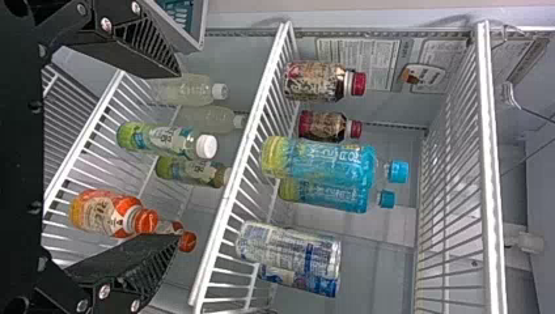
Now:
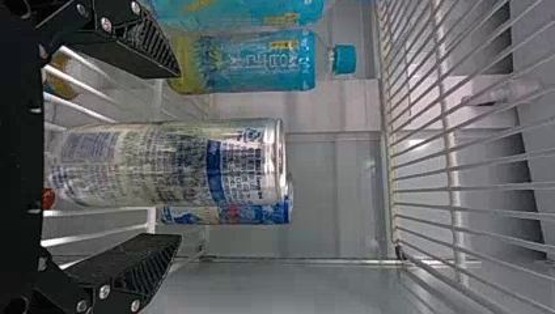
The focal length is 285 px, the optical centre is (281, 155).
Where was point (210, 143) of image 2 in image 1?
[308, 244]
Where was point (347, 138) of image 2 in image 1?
[387, 247]
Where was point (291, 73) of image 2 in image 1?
[351, 203]
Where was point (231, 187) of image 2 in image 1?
[313, 266]
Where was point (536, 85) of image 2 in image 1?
[542, 243]
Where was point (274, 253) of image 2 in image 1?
out of view
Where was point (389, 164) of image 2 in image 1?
[417, 275]
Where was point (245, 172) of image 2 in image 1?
[321, 261]
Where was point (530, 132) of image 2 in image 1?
[539, 278]
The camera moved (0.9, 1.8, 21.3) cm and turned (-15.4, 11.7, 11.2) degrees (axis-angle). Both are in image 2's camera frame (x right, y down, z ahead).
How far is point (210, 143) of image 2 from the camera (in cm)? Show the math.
Same point in image 1: (308, 244)
Lens distortion: small
With the camera's turn undone = (308, 244) rotated by (15.4, -11.7, -11.2) degrees = (258, 164)
Parallax in x = 258 - 210 = 48 px
Pixels from centre = 258 - 281 = -23 px
Depth = (focal length * move right - pixels from centre * move ahead) / parallax = (285 * 0.9 - (-23) * 21.3) / 48 = (256.5 - (-489.9)) / 48 = 746.4 / 48 = 15.5 cm
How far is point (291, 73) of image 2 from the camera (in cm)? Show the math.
Same point in image 1: (351, 203)
Lens distortion: small
With the camera's turn undone = (351, 203) rotated by (15.4, -11.7, -11.2) degrees = (292, 117)
Parallax in y = 117 - 73 = 44 px
Pixels from centre = 117 - 155 = -38 px
Depth = (focal length * move down - pixels from centre * move ahead) / parallax = (285 * 1.8 - (-38) * 21.3) / 44 = (513 - (-809.4)) / 44 = 1322.4 / 44 = 30.1 cm
